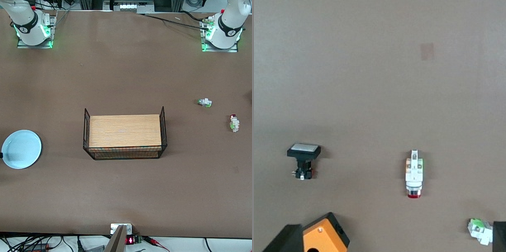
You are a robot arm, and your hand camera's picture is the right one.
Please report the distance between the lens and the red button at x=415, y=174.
Roughly 55.6 cm
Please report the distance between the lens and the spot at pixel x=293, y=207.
Roughly 62.7 cm
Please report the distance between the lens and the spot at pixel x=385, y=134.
Roughly 59.1 cm
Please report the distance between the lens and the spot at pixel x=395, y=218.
Roughly 60.9 cm
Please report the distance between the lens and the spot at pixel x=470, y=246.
Roughly 60.1 cm
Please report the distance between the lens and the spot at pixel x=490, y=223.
Roughly 59.1 cm
